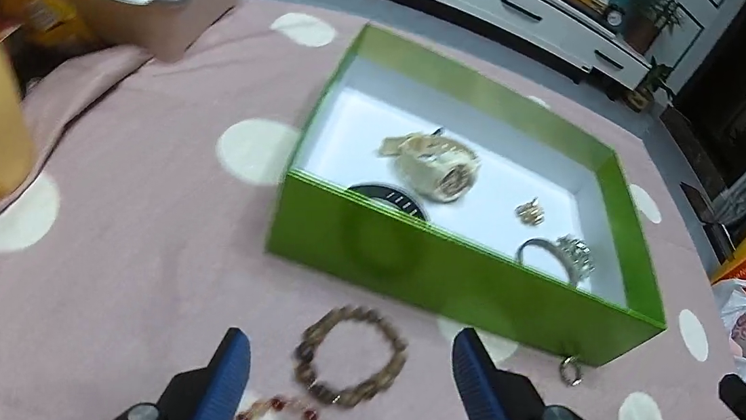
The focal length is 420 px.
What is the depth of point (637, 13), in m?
1.713
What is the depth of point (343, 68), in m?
0.292
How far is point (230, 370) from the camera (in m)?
0.098
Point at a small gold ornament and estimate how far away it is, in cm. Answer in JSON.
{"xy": [531, 212], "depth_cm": 34.2}
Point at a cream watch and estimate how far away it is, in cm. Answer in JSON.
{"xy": [437, 168], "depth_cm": 29.8}
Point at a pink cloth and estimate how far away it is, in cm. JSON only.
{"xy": [112, 273], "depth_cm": 20.9}
